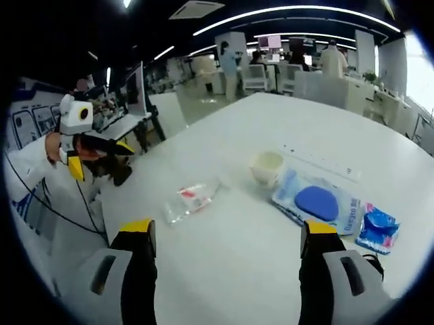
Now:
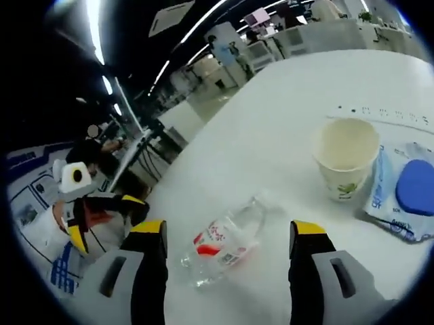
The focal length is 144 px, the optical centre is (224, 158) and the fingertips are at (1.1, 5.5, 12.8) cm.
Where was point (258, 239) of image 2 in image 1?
[212, 199]
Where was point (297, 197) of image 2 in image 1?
[239, 184]
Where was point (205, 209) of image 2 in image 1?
[180, 179]
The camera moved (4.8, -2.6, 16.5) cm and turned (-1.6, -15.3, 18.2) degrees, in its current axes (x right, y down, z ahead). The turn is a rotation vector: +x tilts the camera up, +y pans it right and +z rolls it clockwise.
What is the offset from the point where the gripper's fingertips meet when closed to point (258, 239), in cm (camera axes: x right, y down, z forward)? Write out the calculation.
In image 1: (212, 199)
Lens distortion: too large to triangulate
Depth by eye ≈ 16.3 cm
Right of the camera ≈ 4.5 cm
Down from the camera ≈ 10.7 cm
From the fingertips = (right, down, depth) − fingertips = (4.5, 10.7, 16.3) − (1.1, 5.5, 12.8) = (3.4, 5.2, 3.5) cm
Is that point where the fingertips would close? no
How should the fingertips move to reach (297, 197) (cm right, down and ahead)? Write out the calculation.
In image 1: (239, 184)
Lens distortion: too large to triangulate
Depth by eye ≈ 17.1 cm
Right of the camera ≈ 9.8 cm
Down from the camera ≈ 5.3 cm
From the fingertips = (right, down, depth) − fingertips = (9.8, 5.3, 17.1) − (1.1, 5.5, 12.8) = (8.7, -0.2, 4.3) cm
Is that point where the fingertips would close? no
